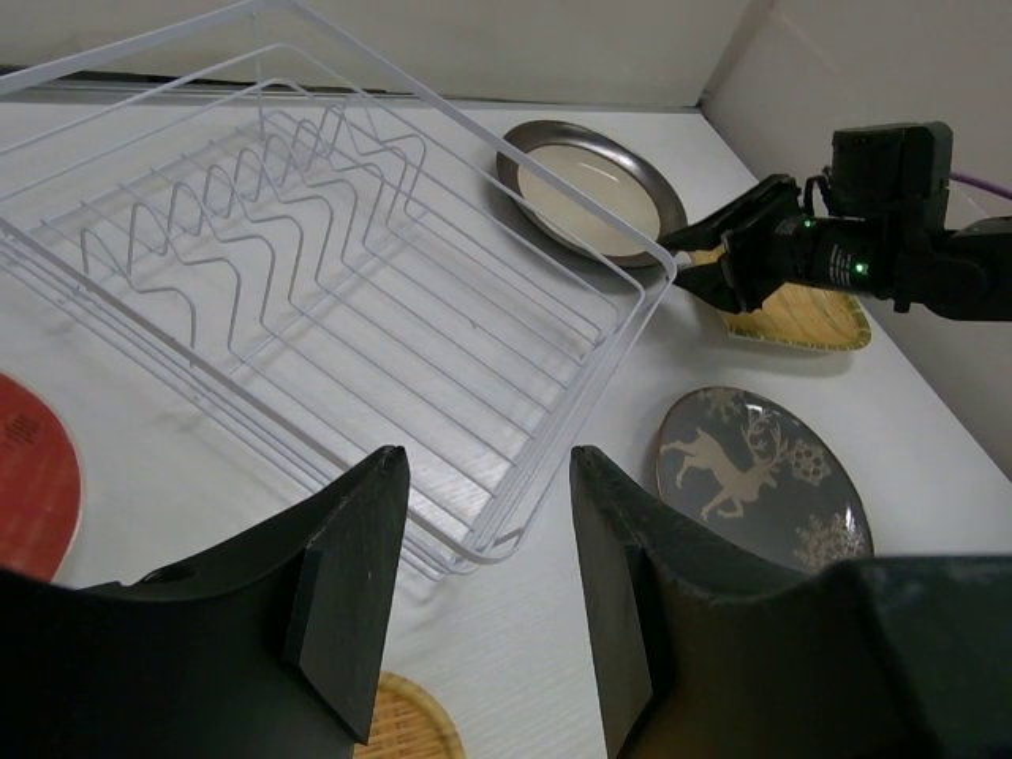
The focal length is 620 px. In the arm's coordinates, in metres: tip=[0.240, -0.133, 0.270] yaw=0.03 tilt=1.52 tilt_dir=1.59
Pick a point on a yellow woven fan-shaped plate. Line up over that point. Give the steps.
Yellow woven fan-shaped plate: at (413, 728)
Going straight down, the gripper lands at: (348, 675)
Error right in the image ≈ 0.038 m
Error up in the image ≈ -0.027 m
Image right, in the arm's axes = (cos(yaw), sin(yaw)) = (cos(0.03), sin(0.03)) = (1.000, 0.030)
Image up, in the arm's axes = (-sin(yaw), cos(yaw)) = (-0.030, 1.000)
Move = error right × image right + error up × image up = 0.038 × (1.000, 0.030) + (-0.027) × (-0.030, 1.000) = (0.039, -0.026) m
New position = tip + move = (0.240, -0.133) + (0.039, -0.026) = (0.279, -0.159) m
Length of the move = √(0.039² + (-0.026)²) = 0.047 m
Lined up before the move (within 0.02 m)? 0.047 ≥ 0.02, so no
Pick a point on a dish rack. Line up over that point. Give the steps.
Dish rack: at (290, 245)
Going straight down, the gripper lands at: (348, 675)
Error right in the image ≈ -0.097 m
Error up in the image ≈ 0.323 m
Image right, in the arm's axes = (cos(yaw), sin(yaw)) = (cos(0.03), sin(0.03)) = (1.000, 0.030)
Image up, in the arm's axes = (-sin(yaw), cos(yaw)) = (-0.030, 1.000)
Move = error right × image right + error up × image up = -0.097 × (1.000, 0.030) + 0.323 × (-0.030, 1.000) = (-0.107, 0.320) m
New position = tip + move = (0.240, -0.133) + (-0.107, 0.320) = (0.133, 0.187) m
Length of the move = √((-0.107)² + 0.320²) = 0.337 m
Lined up before the move (within 0.02 m)? 0.337 ≥ 0.02, so no
